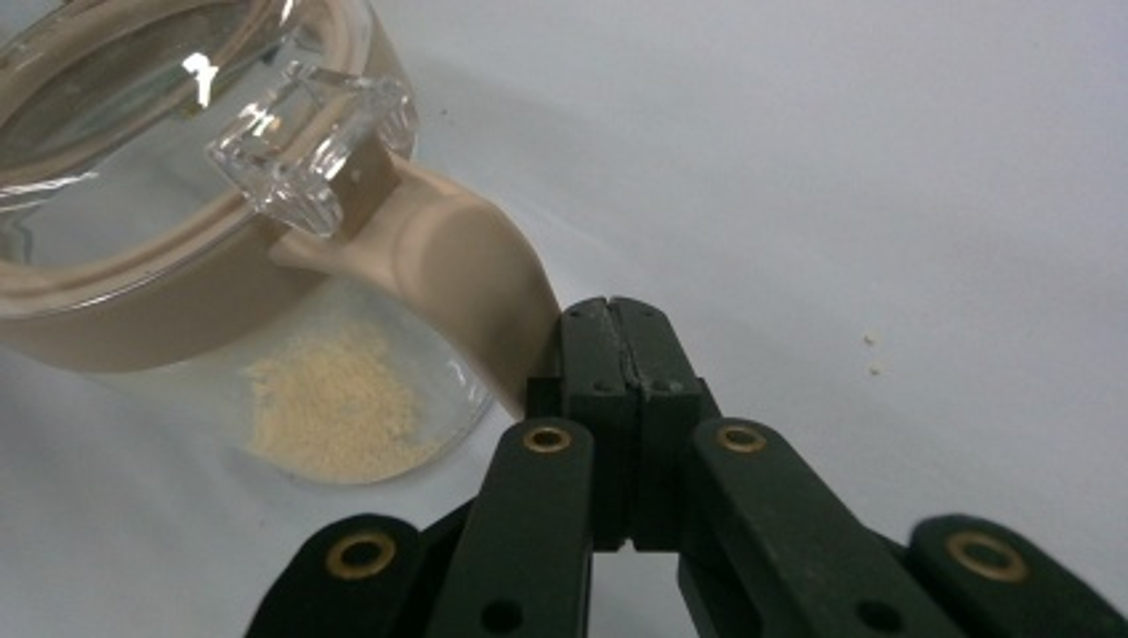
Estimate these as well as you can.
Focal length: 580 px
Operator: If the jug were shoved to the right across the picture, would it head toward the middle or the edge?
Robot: the middle
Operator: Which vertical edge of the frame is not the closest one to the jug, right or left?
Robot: right
